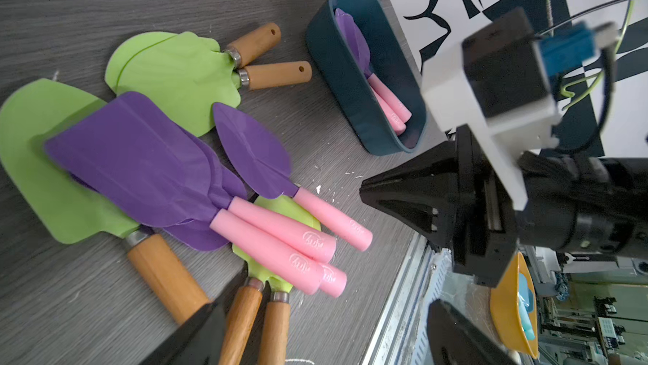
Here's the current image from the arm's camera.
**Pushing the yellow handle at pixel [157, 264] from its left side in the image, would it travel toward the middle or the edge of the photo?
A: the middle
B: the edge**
A

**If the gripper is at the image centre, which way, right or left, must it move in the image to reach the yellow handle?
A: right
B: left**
B

